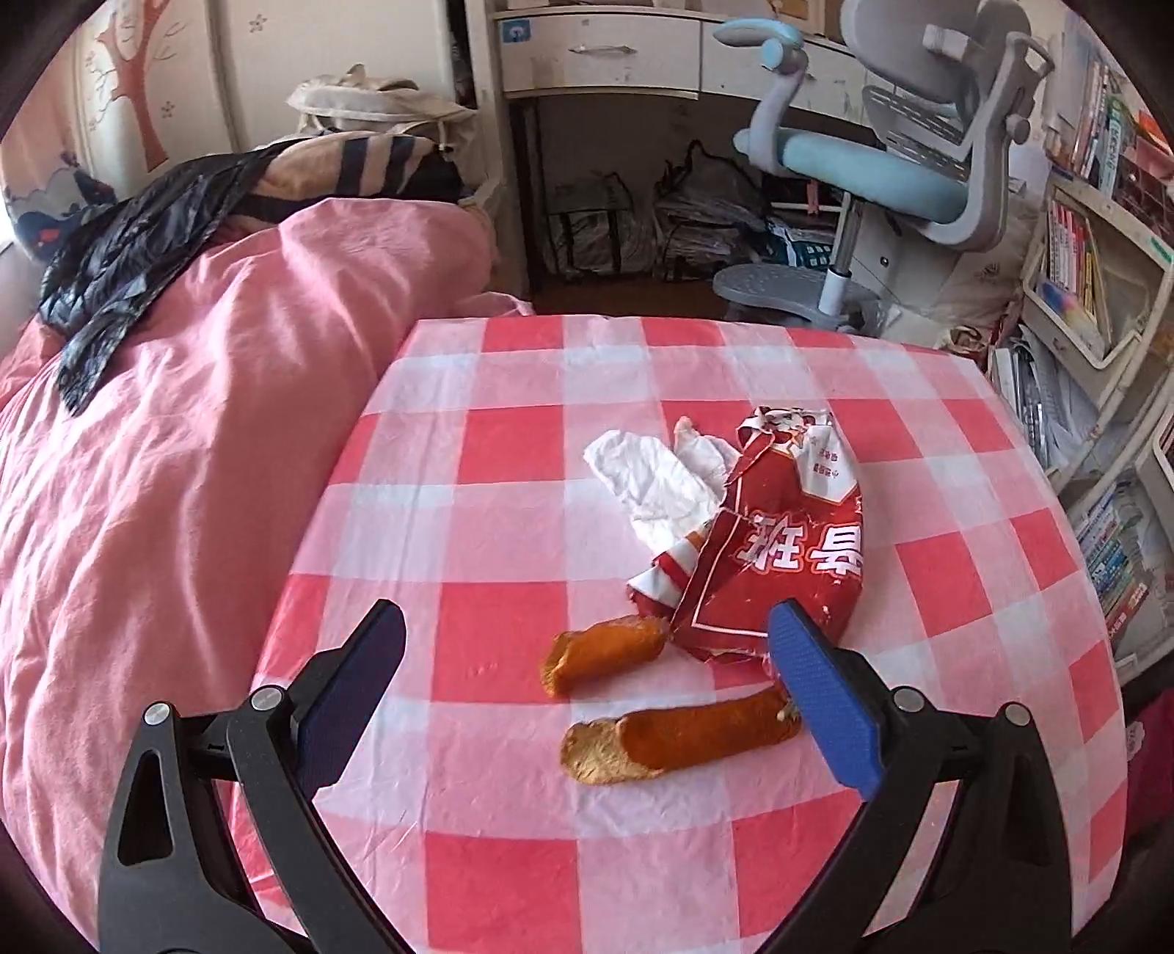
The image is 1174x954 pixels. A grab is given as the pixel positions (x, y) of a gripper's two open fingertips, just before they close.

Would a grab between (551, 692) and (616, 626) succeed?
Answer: No

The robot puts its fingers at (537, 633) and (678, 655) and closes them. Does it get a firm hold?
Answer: Yes

